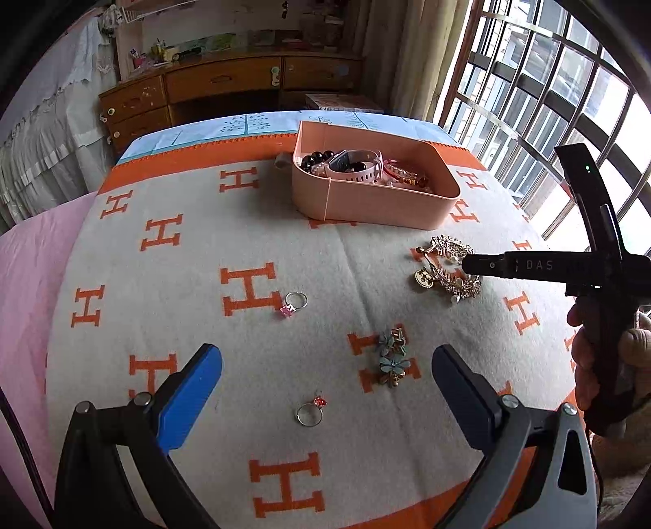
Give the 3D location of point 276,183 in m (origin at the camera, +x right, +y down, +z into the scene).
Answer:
(-0.053, -0.103, 0.262)

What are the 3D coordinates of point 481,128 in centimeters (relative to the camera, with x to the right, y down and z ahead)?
(53.9, -50.6, 62.0)

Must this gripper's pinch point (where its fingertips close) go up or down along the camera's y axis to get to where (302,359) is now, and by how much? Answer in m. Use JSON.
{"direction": "down", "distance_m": 0.022}

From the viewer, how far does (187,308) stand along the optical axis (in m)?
0.172

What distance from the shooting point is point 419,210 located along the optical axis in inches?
8.82

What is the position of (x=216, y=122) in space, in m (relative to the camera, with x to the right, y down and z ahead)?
(-0.194, -0.277, 0.359)

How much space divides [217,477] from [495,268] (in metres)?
0.255

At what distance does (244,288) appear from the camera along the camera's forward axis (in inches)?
7.39

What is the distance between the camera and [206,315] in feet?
0.563

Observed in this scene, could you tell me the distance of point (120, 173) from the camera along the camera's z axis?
26.3 cm

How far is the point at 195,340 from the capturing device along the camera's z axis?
0.525 feet

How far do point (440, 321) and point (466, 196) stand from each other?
0.691 feet

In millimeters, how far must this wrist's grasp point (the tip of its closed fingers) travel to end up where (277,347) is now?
49

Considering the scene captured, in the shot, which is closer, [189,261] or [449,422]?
[449,422]

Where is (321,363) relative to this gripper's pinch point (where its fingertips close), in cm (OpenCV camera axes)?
(-0.2, 2.4, 3.2)

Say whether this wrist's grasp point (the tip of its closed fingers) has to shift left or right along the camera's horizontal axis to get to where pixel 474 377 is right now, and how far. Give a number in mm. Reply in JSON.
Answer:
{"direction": "right", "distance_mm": 55}

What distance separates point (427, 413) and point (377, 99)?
41.00 inches

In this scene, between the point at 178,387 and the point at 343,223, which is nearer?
the point at 178,387

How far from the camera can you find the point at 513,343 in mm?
182

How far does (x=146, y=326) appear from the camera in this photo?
15.9cm

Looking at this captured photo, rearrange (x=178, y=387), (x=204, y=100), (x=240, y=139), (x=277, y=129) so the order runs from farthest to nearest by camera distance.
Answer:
(x=204, y=100), (x=277, y=129), (x=240, y=139), (x=178, y=387)

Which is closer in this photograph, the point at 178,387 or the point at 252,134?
the point at 178,387

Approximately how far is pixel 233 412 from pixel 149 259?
0.156m

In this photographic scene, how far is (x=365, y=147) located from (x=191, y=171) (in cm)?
22.5

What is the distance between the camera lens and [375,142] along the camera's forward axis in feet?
0.932

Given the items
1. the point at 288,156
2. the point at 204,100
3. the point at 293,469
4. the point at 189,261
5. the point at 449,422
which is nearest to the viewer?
the point at 293,469

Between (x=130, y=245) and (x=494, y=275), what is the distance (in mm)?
341
